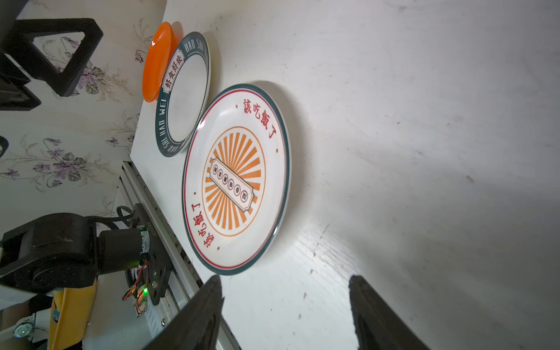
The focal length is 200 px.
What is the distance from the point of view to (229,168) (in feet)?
0.730

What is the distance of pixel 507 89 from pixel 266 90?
0.563ft

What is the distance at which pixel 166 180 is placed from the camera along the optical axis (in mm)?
342

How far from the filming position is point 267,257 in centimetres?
17.7

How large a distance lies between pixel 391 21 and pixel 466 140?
0.286 ft

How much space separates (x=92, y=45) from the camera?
0.674ft

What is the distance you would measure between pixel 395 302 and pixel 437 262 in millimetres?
32

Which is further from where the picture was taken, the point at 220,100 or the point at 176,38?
the point at 176,38

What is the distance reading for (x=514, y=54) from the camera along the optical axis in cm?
9.3

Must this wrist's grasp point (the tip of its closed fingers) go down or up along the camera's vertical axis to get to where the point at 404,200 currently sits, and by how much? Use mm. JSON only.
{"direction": "up", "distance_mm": 36}

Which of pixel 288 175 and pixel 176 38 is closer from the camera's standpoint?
pixel 288 175

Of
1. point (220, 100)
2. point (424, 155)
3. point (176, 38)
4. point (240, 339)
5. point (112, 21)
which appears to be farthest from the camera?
point (112, 21)

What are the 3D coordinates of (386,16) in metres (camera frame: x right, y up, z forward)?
(0.070, 0.100, 0.133)

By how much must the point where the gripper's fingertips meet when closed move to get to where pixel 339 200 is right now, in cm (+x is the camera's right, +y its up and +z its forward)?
(4.1, 3.3, 4.6)

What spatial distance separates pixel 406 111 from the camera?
11.9cm

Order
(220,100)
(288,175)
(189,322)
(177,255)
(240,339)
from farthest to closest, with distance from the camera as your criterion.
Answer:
(177,255)
(220,100)
(240,339)
(288,175)
(189,322)

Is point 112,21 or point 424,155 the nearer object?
point 424,155

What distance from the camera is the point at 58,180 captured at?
18.76 inches

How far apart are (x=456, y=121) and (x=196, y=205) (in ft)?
0.850

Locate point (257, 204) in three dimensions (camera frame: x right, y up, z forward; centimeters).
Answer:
(-2.5, -2.8, 18.9)

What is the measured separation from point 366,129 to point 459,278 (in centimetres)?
9.0

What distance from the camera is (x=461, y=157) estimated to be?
0.101 metres

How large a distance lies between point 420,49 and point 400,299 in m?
0.139

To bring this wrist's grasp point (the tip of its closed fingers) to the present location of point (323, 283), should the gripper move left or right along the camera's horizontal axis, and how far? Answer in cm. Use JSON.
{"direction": "right", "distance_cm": 2.9}

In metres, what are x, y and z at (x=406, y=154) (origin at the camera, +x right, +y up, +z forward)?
(0.073, 0.010, 0.117)

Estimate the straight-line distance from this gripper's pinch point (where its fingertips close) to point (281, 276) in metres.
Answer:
0.077

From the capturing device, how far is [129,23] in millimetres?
470
